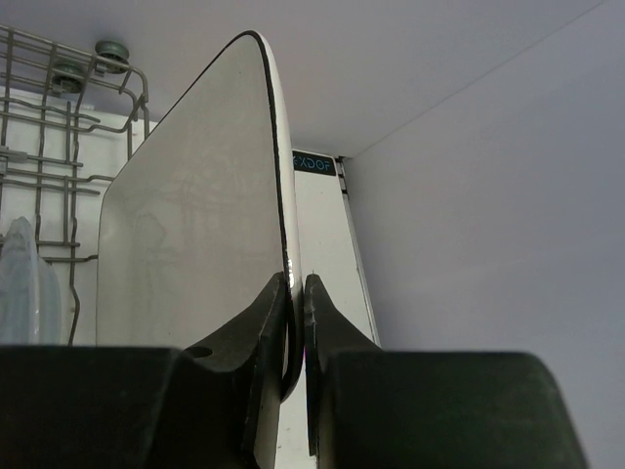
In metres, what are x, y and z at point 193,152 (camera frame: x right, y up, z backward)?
(-0.064, 0.047, -0.205)

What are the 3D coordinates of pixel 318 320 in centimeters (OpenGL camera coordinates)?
(0.1, -2.0, -9.4)

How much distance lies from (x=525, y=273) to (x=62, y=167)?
0.532m

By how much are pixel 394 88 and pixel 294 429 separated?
50.7cm

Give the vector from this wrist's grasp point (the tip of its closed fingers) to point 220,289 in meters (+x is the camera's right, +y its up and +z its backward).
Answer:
(-0.038, -0.007, -0.034)

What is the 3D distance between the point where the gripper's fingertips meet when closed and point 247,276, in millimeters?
27

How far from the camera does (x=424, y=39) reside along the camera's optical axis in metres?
0.420

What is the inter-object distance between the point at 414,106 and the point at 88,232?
44.9cm

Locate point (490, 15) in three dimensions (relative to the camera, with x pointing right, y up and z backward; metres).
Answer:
(0.188, 0.238, -0.401)

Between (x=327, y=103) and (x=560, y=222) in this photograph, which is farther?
(x=327, y=103)

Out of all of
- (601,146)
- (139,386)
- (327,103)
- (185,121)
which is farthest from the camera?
(327,103)

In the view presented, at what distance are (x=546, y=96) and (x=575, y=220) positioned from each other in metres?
0.151

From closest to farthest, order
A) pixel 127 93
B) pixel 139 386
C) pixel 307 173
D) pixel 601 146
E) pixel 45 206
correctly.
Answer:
pixel 139 386 < pixel 45 206 < pixel 127 93 < pixel 601 146 < pixel 307 173

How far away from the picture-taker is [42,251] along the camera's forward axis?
0.348 metres

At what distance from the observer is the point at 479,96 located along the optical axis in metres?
0.509

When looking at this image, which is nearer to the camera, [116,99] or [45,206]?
[45,206]

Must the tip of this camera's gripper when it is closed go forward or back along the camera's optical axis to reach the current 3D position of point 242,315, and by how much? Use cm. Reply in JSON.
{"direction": "back", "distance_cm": 5.1}

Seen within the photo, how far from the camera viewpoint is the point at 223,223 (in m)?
0.183

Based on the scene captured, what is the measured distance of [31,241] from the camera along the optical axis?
0.241 m

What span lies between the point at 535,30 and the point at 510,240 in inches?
9.68

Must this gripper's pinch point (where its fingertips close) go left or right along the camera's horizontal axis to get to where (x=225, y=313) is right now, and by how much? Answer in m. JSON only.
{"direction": "left", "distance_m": 0.034}

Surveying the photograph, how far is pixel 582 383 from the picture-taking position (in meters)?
0.423

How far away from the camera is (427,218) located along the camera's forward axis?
568mm

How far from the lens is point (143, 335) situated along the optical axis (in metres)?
0.252

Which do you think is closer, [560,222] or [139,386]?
[139,386]

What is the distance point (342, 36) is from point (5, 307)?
0.385 metres

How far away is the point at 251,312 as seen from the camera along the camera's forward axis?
0.100m
